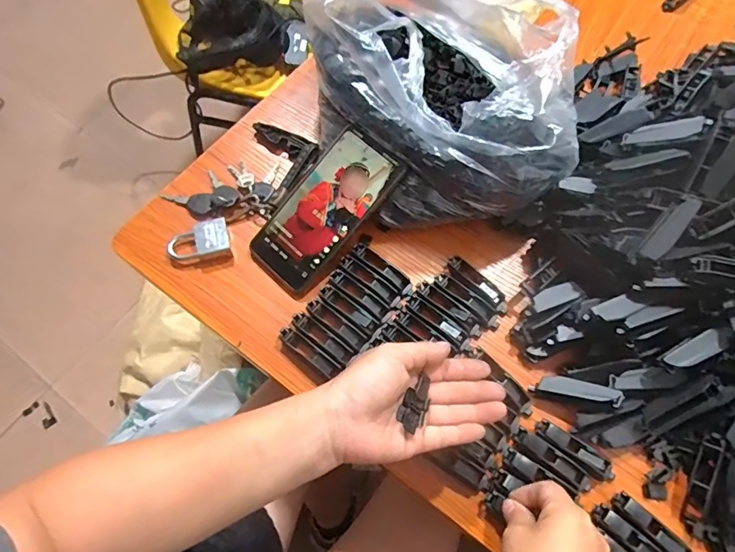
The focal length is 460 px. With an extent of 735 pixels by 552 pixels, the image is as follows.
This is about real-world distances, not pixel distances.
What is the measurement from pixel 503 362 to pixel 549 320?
2.27 inches

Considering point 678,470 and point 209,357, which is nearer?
point 678,470

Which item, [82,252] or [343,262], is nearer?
[343,262]

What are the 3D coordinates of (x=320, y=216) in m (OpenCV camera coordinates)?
(-0.046, -0.059, 0.456)

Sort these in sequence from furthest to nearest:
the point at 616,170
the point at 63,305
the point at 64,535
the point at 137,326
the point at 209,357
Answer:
1. the point at 63,305
2. the point at 137,326
3. the point at 209,357
4. the point at 616,170
5. the point at 64,535

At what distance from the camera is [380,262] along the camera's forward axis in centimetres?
46.7

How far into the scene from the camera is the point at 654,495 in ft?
1.29

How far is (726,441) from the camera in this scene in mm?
382

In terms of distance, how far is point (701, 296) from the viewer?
388 millimetres

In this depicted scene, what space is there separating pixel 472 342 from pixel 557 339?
3.01 inches

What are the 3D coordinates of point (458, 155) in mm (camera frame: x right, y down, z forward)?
(80, -106, 406)

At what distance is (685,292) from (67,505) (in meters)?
0.48

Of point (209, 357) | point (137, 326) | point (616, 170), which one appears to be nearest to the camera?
point (616, 170)

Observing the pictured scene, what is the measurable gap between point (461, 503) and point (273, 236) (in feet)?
0.99

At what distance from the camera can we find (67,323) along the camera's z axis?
3.913 ft

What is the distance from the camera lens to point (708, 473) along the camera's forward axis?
39.1 centimetres

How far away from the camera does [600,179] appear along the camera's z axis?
45.8 centimetres

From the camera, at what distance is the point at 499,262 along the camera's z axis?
0.49 m

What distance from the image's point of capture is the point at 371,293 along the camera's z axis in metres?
0.45

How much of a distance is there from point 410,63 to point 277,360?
0.33 metres

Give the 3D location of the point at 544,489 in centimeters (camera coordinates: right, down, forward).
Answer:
(13.0, 15.7, 33.9)

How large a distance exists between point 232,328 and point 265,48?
729 millimetres

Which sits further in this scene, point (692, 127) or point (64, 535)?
point (692, 127)
